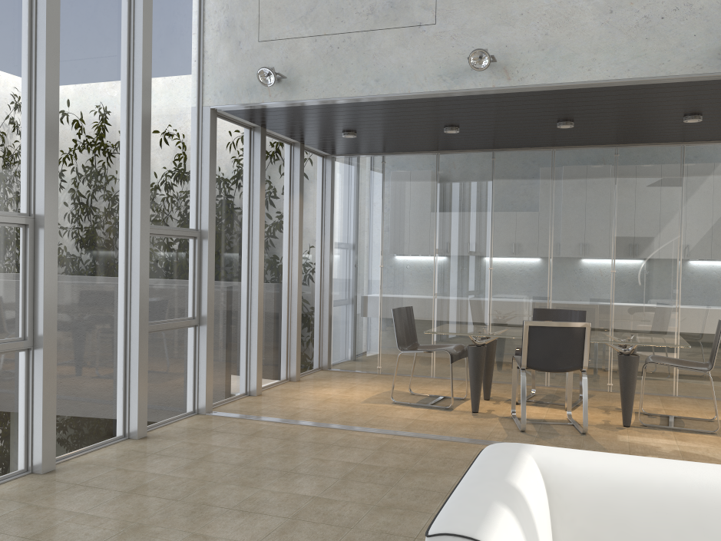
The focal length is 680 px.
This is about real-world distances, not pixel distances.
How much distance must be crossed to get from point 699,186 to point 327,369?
473 cm

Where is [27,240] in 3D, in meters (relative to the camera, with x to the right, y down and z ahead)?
(-2.06, -0.19, 4.25)

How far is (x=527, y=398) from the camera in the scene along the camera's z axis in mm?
6898

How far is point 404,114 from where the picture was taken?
240 inches

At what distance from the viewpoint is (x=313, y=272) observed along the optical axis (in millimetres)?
8371

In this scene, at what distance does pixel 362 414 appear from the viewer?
610cm

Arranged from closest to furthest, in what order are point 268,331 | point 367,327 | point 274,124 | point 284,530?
1. point 284,530
2. point 274,124
3. point 268,331
4. point 367,327

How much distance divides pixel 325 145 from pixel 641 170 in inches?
137

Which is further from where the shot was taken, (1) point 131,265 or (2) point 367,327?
(2) point 367,327

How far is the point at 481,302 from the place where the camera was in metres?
7.88

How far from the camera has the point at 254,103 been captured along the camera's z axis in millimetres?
5805

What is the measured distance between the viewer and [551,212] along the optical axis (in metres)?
7.65

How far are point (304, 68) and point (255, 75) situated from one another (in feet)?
1.50

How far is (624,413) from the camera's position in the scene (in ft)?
19.0

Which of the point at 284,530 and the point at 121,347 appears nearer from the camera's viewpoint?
the point at 284,530

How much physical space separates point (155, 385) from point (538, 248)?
14.5 ft

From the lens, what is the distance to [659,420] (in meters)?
6.08

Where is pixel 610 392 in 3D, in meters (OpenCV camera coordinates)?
(2.74, 1.33, 7.39)

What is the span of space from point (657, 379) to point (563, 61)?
156 inches

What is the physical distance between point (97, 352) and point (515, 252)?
4719 mm

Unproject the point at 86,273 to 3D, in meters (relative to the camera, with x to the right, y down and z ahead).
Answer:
(-1.90, 0.02, 4.76)

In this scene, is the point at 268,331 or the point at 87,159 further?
the point at 268,331

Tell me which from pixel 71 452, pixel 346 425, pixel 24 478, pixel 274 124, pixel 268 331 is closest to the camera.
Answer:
pixel 24 478
